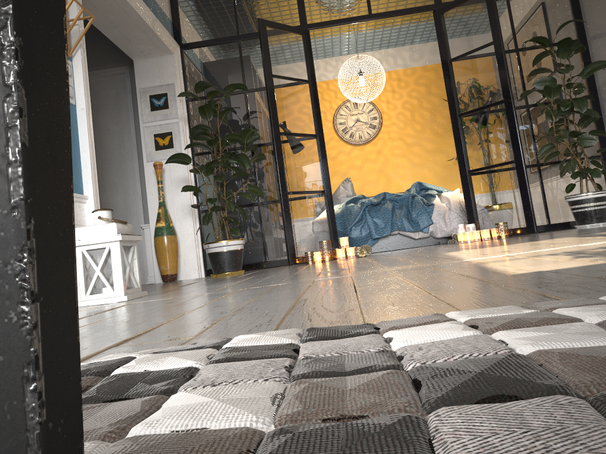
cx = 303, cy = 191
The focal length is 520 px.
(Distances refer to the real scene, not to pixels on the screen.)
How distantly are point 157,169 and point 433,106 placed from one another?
4.54 m

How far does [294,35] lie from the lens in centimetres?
515

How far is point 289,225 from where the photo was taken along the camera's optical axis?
468 centimetres

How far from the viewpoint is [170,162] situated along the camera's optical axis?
4.35 meters

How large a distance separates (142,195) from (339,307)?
4.56 m

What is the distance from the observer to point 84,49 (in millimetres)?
3193

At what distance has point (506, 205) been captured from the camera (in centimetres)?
471

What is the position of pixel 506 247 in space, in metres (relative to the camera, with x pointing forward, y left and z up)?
(2.86, -1.11, -0.31)

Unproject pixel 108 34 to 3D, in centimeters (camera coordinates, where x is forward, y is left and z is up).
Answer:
(460, 171, 138)

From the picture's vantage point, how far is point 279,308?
1253mm

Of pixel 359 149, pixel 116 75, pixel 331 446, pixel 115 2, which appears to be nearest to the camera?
pixel 331 446

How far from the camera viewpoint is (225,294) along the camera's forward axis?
6.74ft

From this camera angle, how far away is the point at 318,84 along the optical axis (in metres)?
7.97

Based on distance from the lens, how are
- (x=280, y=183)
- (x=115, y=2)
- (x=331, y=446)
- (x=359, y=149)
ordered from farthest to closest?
1. (x=359, y=149)
2. (x=280, y=183)
3. (x=115, y=2)
4. (x=331, y=446)

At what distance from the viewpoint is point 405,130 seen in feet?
25.6

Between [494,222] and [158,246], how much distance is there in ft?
10.1

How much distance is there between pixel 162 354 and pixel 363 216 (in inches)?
195

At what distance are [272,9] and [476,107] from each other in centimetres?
226

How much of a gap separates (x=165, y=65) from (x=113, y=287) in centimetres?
318

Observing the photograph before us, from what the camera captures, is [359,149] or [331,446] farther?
[359,149]

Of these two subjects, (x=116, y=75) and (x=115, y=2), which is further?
(x=116, y=75)

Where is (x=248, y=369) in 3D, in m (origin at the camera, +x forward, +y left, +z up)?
(0.49, 0.05, -0.17)

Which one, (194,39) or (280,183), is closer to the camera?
(280,183)
